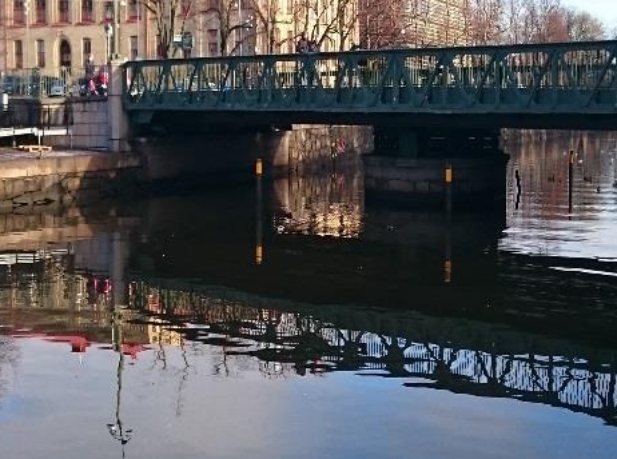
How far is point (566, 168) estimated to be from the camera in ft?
199

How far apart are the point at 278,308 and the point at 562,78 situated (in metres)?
17.5

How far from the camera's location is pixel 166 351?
16789 millimetres

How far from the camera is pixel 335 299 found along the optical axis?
71.1 ft

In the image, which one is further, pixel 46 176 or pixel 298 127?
pixel 298 127

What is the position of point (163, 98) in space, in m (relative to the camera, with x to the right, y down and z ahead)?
(-5.58, -5.08, 41.28)

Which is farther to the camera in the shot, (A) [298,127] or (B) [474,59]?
(A) [298,127]

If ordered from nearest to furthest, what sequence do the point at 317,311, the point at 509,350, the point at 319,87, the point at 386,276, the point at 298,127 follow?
the point at 509,350
the point at 317,311
the point at 386,276
the point at 319,87
the point at 298,127

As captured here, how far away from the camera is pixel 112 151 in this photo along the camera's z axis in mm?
41820

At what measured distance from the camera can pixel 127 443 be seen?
1186cm

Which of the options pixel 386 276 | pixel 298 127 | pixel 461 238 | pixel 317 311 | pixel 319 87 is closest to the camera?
pixel 317 311

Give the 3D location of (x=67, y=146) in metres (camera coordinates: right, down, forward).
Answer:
(-9.85, -3.42, 43.91)

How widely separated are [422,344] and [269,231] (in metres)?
15.9

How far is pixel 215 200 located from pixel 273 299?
20.6 metres

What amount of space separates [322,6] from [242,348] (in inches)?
1919

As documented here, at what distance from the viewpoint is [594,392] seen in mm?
14134

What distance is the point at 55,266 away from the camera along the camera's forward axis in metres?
25.6

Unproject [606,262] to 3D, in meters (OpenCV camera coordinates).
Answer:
(7.37, 0.80, 26.15)

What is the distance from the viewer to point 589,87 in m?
31.4

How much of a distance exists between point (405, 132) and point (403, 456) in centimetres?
3097

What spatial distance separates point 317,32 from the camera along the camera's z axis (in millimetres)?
59593

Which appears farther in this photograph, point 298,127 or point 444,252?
point 298,127

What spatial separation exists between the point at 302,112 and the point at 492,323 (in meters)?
19.8
